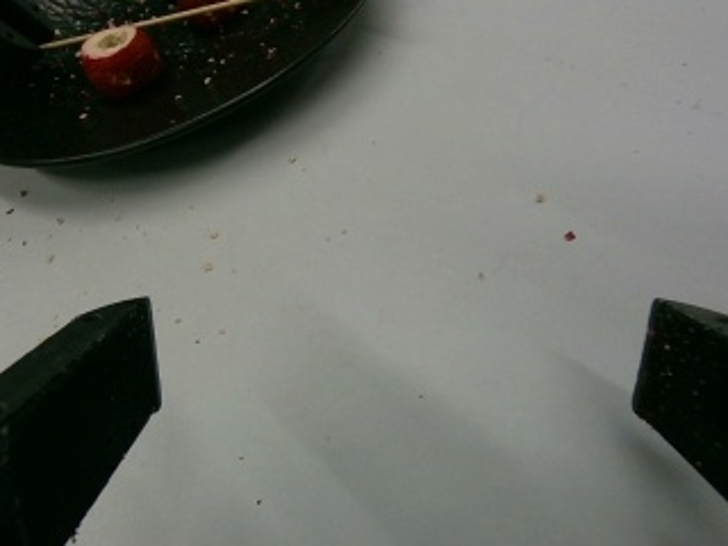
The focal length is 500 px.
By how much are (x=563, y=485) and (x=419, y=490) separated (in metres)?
0.029

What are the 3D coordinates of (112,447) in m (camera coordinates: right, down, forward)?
(-0.038, 0.026, 0.074)

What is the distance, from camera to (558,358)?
11.7cm

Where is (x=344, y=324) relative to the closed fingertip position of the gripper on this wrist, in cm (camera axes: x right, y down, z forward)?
(-1.1, 0.7, 2.1)

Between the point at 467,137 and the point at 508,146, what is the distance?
0.56 inches

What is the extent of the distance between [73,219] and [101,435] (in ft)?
0.463

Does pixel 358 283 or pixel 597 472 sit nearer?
pixel 597 472

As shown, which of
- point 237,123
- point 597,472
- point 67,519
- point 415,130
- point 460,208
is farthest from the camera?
point 237,123

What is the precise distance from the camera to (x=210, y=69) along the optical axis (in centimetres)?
20.7

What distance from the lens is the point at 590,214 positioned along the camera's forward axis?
138mm

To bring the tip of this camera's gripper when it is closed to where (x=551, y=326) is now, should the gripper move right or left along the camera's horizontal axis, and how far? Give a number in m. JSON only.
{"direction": "right", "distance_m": 0.040}

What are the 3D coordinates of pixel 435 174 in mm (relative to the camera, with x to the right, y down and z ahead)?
(23, -32, 159)

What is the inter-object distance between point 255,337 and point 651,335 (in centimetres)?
9.5

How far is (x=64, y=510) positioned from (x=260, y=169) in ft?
0.440

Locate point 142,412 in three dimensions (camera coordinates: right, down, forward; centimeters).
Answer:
(-3.8, 2.4, 8.2)

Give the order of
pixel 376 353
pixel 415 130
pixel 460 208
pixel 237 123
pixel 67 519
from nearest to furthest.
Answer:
pixel 67 519 < pixel 376 353 < pixel 460 208 < pixel 415 130 < pixel 237 123

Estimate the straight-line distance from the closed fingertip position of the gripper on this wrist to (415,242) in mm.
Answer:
37

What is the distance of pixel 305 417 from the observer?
0.121 meters

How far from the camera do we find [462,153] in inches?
6.35

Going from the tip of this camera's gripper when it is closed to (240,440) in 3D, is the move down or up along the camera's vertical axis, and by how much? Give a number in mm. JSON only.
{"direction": "down", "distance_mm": 35}

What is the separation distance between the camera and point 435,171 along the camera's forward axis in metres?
0.159

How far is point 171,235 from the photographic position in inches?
6.61

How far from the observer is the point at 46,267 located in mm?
171

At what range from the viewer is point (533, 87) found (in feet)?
0.567

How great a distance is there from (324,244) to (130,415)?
0.083 metres

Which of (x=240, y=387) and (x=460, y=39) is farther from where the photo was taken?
(x=460, y=39)
